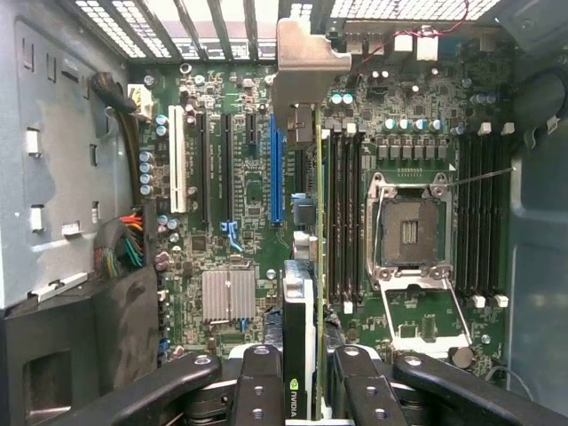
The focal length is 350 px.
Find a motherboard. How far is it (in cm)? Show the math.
Pixel: (405, 119)
Edges: (147, 200), (506, 209)
Apparent size = √((506 − 147)² + (209 − 200)²) = 359 px
Actual size ≈ 31.4 cm
Depth = focal length × actual size ÷ apparent size = 350 × 31.4 ÷ 359 = 30.6 cm
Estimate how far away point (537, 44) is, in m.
0.243
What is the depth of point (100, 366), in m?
0.190
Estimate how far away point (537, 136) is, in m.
0.278
